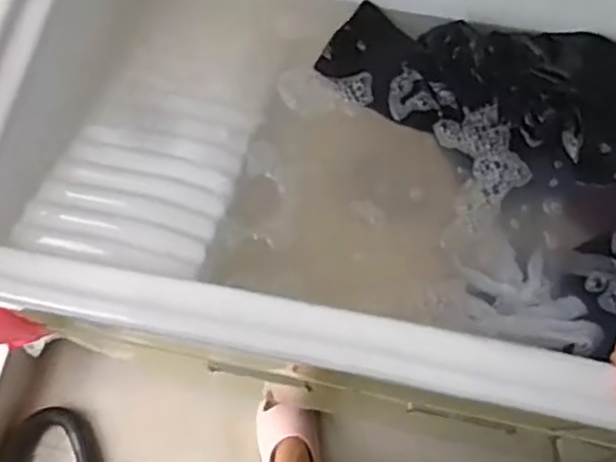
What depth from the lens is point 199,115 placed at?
813 mm

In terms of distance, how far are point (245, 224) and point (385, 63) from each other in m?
0.236

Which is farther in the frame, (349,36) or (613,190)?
(349,36)

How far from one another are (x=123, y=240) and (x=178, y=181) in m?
0.088

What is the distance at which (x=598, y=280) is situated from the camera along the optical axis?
2.247ft

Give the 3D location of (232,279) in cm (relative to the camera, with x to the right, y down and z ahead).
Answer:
(-7.2, 4.7, 71.6)

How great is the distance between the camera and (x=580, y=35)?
2.534ft

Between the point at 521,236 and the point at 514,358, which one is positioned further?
the point at 521,236

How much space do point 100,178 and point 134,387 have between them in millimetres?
812

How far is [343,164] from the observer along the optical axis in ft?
2.497

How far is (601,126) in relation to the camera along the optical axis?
740 millimetres

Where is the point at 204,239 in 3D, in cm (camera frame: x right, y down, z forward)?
(-10.0, 0.8, 72.4)

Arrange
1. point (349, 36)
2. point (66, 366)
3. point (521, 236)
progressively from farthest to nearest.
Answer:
point (66, 366) > point (349, 36) > point (521, 236)

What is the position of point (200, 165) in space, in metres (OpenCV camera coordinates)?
(-0.112, -0.071, 0.782)

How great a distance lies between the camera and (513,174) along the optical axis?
28.69 inches

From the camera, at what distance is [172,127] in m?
0.808

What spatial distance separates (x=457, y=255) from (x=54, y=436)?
1000mm

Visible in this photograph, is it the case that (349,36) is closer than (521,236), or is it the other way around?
(521,236)

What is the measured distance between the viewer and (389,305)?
2.261 feet

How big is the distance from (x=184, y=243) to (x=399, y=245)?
0.212m

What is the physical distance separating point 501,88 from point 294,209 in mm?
255

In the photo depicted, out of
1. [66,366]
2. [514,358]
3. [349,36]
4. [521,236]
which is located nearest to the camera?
[514,358]

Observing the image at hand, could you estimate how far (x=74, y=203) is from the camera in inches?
29.87
